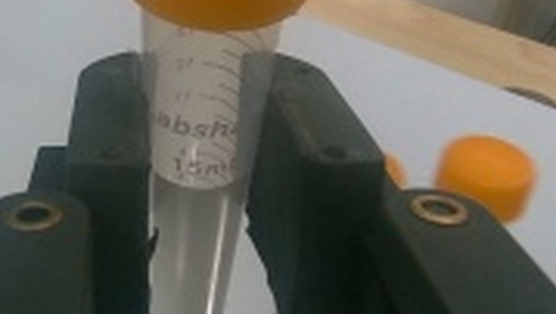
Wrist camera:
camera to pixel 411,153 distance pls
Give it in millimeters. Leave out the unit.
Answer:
369
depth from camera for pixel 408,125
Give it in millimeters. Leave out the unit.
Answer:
386
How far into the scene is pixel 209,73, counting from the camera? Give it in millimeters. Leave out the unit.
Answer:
69
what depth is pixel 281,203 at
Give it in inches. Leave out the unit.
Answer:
3.3
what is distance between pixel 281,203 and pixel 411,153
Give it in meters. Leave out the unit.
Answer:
0.293
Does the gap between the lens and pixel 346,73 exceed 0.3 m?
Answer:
Yes
